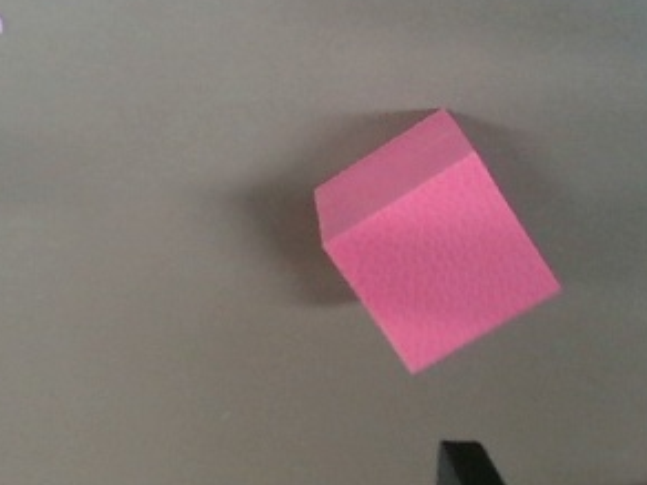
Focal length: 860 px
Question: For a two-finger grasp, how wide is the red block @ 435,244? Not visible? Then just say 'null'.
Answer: Approximately 5.9 cm.

